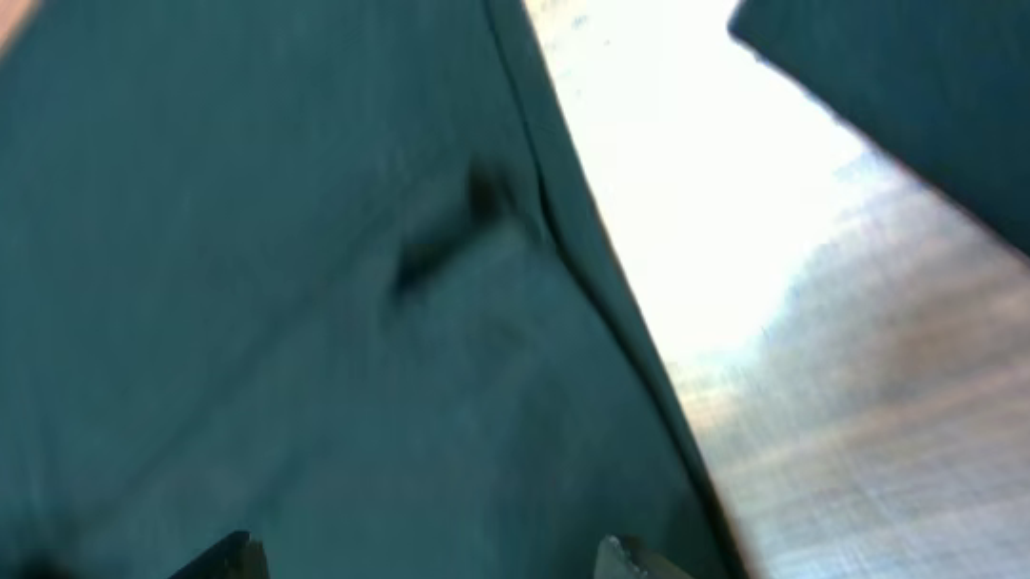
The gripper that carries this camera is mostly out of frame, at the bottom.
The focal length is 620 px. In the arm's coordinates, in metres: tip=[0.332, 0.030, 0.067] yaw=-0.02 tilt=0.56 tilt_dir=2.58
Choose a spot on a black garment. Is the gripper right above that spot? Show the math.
Black garment: at (237, 303)
Going straight down, the gripper lands at: (569, 435)
Error right in the picture ≈ -0.121 m
Error up in the picture ≈ 0.029 m
Picture right, in the arm's axes = (cos(yaw), sin(yaw)) = (cos(-0.02), sin(-0.02)) = (1.000, -0.020)
Picture up, in the arm's axes = (-sin(yaw), cos(yaw)) = (0.020, 1.000)
Move = error right × picture right + error up × picture up = -0.121 × (1.000, -0.020) + 0.029 × (0.020, 1.000) = (-0.120, 0.031) m
Target = tip + move = (0.332, 0.030) + (-0.120, 0.031) = (0.212, 0.061) m
Distance to move = √((-0.120)² + 0.031²) = 0.124 m
Lined up (within 0.02 m)? 0.124 ≥ 0.02, so no
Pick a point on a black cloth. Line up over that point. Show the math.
Black cloth: at (922, 67)
Going straight down, the gripper lands at: (569, 435)
Error right in the picture ≈ 0.065 m
Error up in the picture ≈ 0.082 m
Picture right, in the arm's axes = (cos(yaw), sin(yaw)) = (cos(-0.02), sin(-0.02)) = (1.000, -0.020)
Picture up, in the arm's axes = (-sin(yaw), cos(yaw)) = (0.020, 1.000)
Move = error right × picture right + error up × picture up = 0.065 × (1.000, -0.020) + 0.082 × (0.020, 1.000) = (0.067, 0.081) m
Target = tip + move = (0.332, 0.030) + (0.067, 0.081) = (0.399, 0.111) m
Distance to move = √(0.067² + 0.081²) = 0.105 m
Lined up already (within 0.02 m)? 0.105 ≥ 0.02, so no
